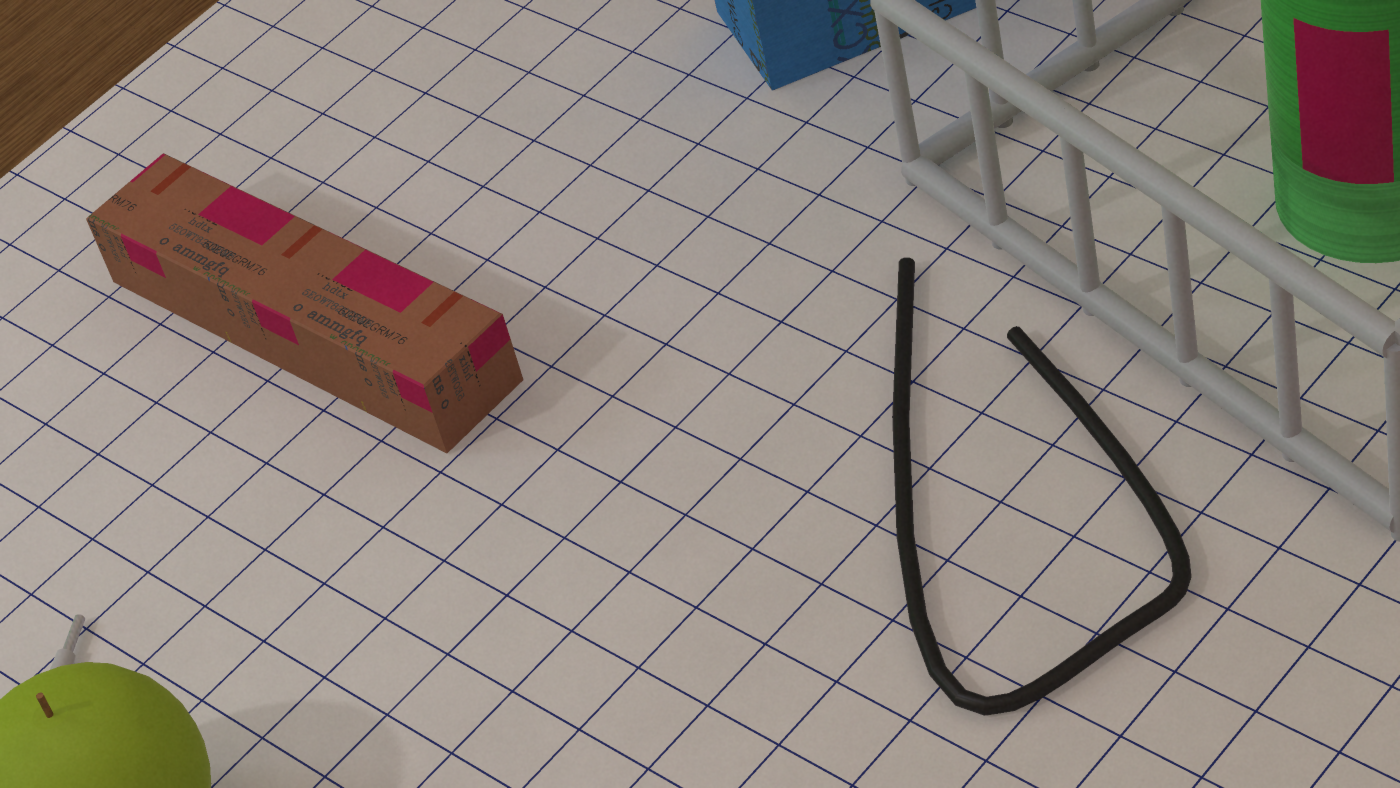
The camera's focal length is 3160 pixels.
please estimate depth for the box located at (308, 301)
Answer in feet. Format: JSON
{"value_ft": 4.0}
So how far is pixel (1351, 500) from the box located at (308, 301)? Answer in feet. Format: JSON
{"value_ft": 1.3}
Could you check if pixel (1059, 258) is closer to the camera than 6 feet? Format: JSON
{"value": true}
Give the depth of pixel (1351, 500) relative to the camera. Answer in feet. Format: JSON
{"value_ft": 3.6}
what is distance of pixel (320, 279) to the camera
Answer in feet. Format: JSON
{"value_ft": 4.0}
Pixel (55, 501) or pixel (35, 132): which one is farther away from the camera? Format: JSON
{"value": "pixel (35, 132)"}
